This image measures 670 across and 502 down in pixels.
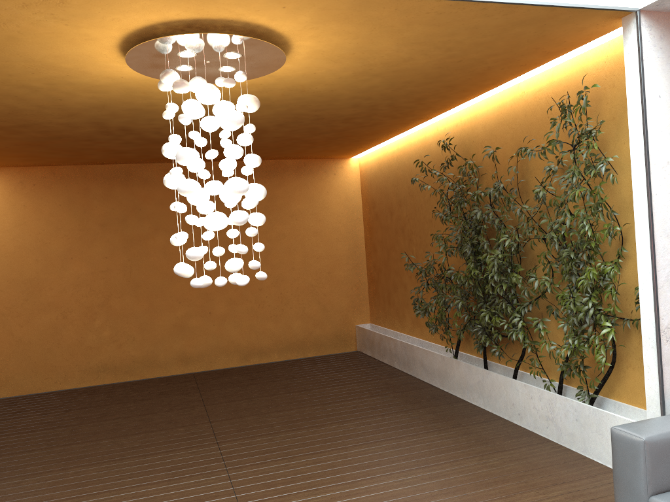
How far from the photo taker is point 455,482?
3.99 meters

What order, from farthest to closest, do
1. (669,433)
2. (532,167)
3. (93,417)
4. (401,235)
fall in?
(401,235)
(93,417)
(532,167)
(669,433)

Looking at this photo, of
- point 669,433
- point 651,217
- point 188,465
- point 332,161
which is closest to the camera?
point 669,433

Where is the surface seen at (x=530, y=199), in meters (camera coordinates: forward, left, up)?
(5.07, -1.71, 0.45)

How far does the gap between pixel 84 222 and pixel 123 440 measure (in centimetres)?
356

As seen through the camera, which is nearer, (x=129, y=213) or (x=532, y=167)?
(x=532, y=167)

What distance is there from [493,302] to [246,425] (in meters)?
2.62

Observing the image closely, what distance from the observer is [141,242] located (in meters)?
8.09

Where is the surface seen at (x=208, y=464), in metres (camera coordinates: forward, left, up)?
(4.65, 1.01, -1.71)

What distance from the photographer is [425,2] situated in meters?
3.20

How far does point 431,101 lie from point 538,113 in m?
1.09

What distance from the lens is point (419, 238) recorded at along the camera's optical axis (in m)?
7.21

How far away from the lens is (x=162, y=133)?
20.2ft

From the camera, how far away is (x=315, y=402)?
20.5ft

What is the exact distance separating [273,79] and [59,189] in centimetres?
465

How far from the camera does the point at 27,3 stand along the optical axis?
9.37ft

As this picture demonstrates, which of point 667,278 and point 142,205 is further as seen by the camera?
point 142,205

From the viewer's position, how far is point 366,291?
29.8 feet

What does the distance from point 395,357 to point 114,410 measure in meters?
3.46

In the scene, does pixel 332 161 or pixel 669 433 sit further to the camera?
pixel 332 161

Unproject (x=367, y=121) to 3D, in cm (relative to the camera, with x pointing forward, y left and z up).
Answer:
(630, -35, 141)

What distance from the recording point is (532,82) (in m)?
4.92

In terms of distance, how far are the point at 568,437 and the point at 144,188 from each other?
244 inches
